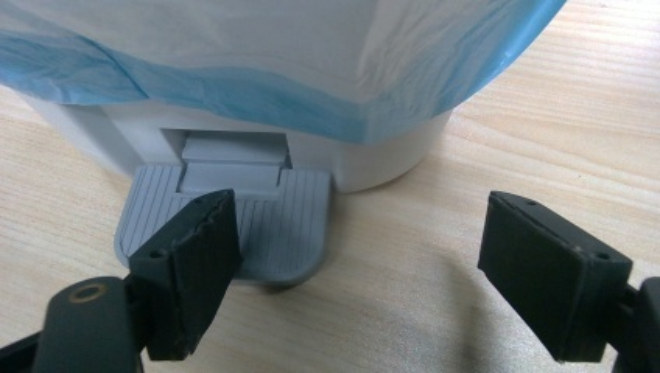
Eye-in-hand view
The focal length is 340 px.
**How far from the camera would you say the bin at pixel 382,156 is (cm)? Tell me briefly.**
I'd say 11.3 cm.

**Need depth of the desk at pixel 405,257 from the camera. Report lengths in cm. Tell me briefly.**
The desk at pixel 405,257 sits about 11.8 cm away.

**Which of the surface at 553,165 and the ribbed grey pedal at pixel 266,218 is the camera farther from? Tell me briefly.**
The surface at 553,165 is further away.

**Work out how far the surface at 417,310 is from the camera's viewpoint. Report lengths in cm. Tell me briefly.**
10.8 cm.

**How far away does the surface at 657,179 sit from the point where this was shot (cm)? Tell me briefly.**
About 13.5 cm.

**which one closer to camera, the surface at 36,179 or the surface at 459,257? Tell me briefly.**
The surface at 459,257, it seems.

